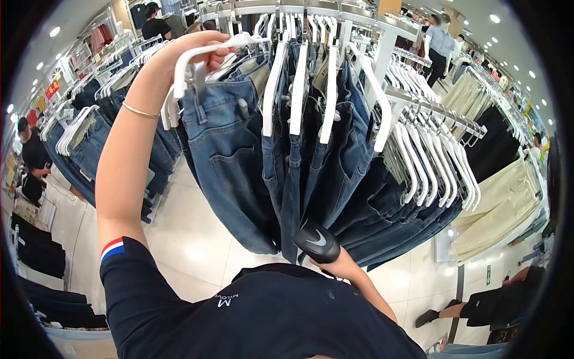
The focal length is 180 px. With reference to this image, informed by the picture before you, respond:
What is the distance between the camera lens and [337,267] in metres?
0.345

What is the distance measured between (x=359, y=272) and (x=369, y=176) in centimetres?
31.5

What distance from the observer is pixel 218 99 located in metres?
0.242

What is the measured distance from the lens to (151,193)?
1.255 metres

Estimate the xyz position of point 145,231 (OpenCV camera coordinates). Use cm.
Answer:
(-124.7, 48.8, 129.6)

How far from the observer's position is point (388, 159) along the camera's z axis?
1.420 feet

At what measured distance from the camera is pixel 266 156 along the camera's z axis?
29.4 cm

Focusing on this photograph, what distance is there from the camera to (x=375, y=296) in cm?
31.1

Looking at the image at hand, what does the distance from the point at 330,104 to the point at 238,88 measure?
15.7 cm

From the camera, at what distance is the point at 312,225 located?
0.383m

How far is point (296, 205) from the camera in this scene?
0.392 m

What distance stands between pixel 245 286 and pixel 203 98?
0.300 m

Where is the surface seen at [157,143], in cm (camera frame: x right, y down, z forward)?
(-98.7, -27.9, 120.1)

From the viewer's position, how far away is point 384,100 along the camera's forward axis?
8.06 inches

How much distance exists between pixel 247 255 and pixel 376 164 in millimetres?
1117

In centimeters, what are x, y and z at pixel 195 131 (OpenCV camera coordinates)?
(-12.1, -6.6, 23.4)

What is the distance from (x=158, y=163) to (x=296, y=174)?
54.64 inches
